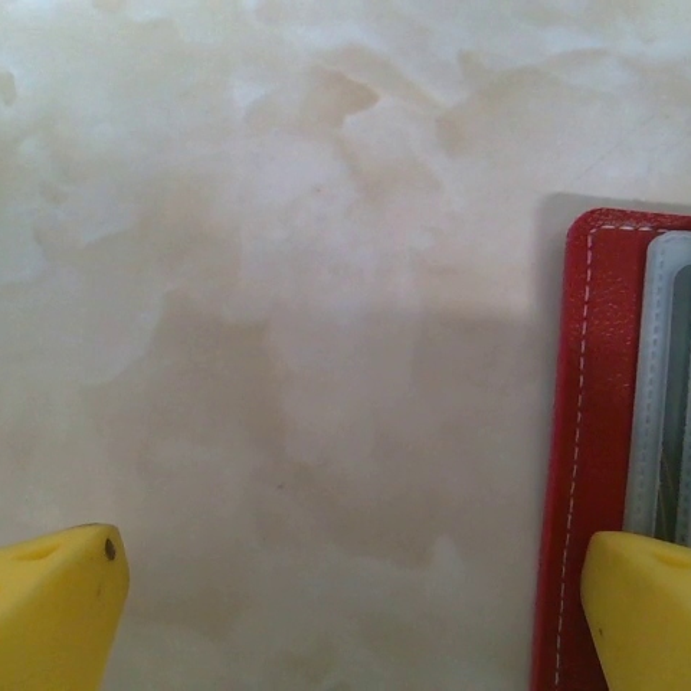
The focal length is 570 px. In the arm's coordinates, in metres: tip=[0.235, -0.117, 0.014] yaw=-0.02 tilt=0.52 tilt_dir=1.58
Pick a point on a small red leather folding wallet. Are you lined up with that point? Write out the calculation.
Small red leather folding wallet: at (611, 238)
Where the gripper would land: (355, 546)
Gap right in the image ≈ 0.043 m
Gap up in the image ≈ 0.053 m
Image right, in the arm's axes = (cos(yaw), sin(yaw)) = (cos(-0.02), sin(-0.02)) = (1.000, -0.020)
Image up, in the arm's axes = (-sin(yaw), cos(yaw)) = (0.020, 1.000)
Move = gap right * image right + gap up * image up = 0.043 * (1.000, -0.020) + 0.053 * (0.020, 1.000) = (0.044, 0.052) m
Target = tip + move = (0.235, -0.117) + (0.044, 0.052) = (0.279, -0.065) m
Distance to move = sqrt(0.044^2 + 0.052^2) = 0.068 m
Lined up (within 0.02 m)? 0.068 >= 0.02, so no
